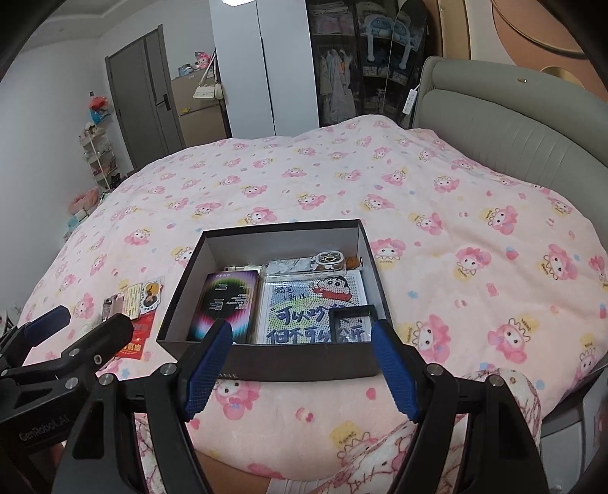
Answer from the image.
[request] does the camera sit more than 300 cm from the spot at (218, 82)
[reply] no
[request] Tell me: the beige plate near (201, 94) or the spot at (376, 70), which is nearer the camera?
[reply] beige plate not visible
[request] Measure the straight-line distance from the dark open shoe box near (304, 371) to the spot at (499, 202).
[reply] 54.9 cm
